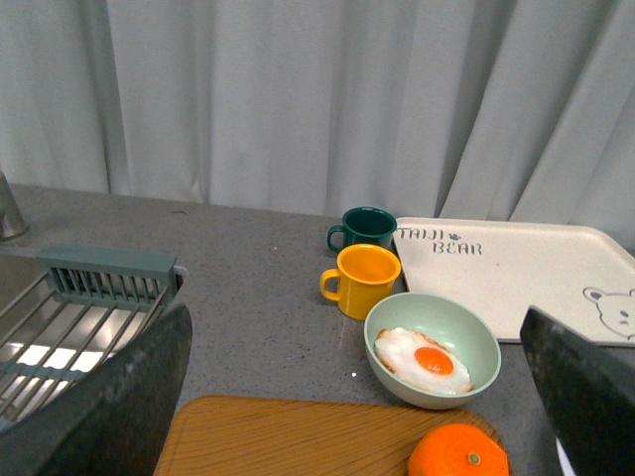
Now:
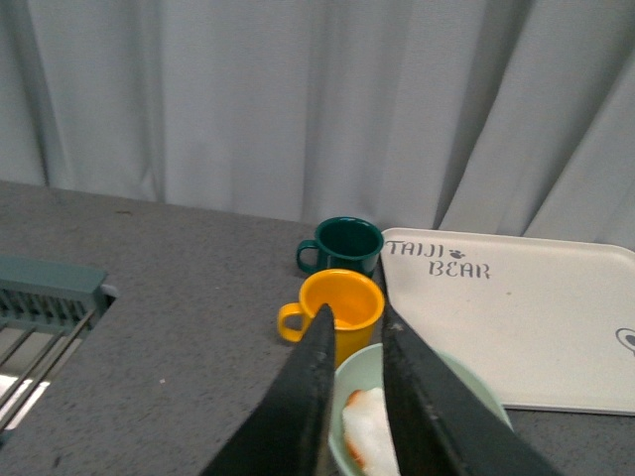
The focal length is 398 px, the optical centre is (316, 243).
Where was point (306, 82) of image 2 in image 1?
[329, 102]
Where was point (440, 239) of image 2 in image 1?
[440, 225]
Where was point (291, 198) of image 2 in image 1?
[316, 196]
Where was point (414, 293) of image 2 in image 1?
[421, 266]
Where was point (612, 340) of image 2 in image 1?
[580, 296]
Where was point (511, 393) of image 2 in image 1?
[502, 331]
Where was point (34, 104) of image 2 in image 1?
[104, 126]
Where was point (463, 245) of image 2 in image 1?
[460, 229]
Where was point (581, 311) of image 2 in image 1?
[556, 277]
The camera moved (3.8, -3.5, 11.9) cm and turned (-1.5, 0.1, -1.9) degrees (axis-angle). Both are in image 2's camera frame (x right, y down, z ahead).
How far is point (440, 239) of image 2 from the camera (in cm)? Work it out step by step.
In image 1: (440, 225)
Lens distortion: small
Without the rotation = (440, 225) rotated by (1.5, -0.1, 1.9) degrees = (440, 219)
Disparity in y = 219 − 239 = -20 px
Pixels from centre = 219 − 243 = -24 px
Depth = (focal length × move down − pixels from centre × move ahead) / disparity = (398 × (-3.5) − (-24) × 11.9) / (-20) = (-1393 − (-285.6)) / (-20) = -1107.4 / (-20) = 55.4 cm
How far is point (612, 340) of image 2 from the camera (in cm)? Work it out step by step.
In image 1: (580, 296)
Lens distortion: small
Without the rotation = (580, 296) rotated by (1.5, -0.1, 1.9) degrees = (576, 294)
Disparity in y = 294 − 340 = -46 px
Pixels from centre = 294 − 243 = 51 px
Depth = (focal length × move down − pixels from centre × move ahead) / disparity = (398 × (-3.5) − 51 × 11.9) / (-46) = (-1393 − 606.9) / (-46) = -1999.9 / (-46) = 43.5 cm
